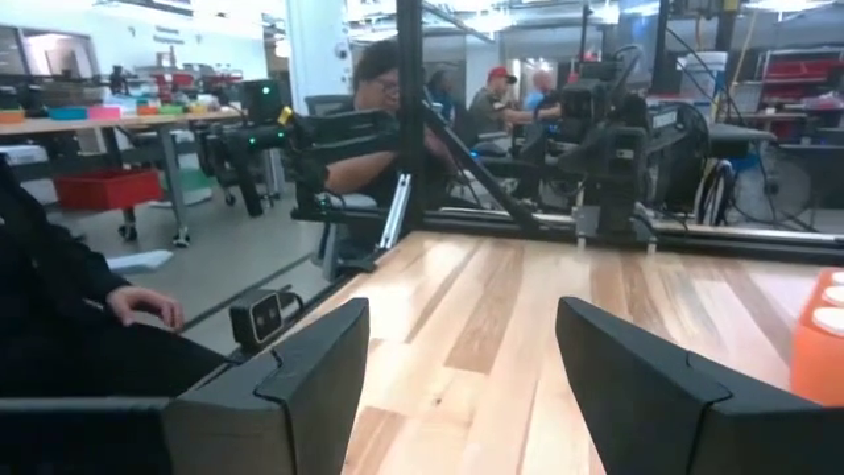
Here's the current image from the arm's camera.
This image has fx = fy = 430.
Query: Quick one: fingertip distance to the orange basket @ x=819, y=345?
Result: 40.1 centimeters
